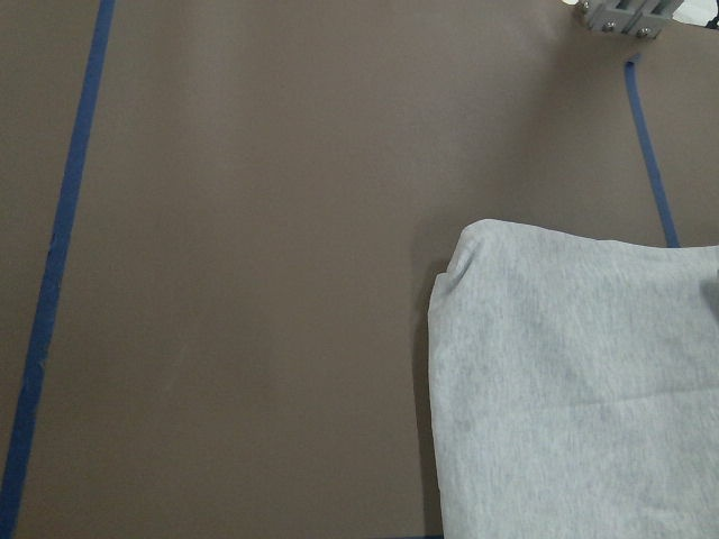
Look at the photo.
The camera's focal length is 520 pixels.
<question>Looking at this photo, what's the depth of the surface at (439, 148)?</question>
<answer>14.1 inches</answer>
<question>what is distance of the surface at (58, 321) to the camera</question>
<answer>10.7 inches</answer>
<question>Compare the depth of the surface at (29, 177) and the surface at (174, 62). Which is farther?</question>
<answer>the surface at (174, 62)</answer>
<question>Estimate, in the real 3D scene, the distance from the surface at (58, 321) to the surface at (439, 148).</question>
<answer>10.0 inches</answer>
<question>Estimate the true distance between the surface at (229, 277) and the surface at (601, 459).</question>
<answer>9.4 inches</answer>
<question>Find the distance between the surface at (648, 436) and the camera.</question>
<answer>12.2 inches</answer>
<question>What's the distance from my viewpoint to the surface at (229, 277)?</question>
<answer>11.7 inches</answer>
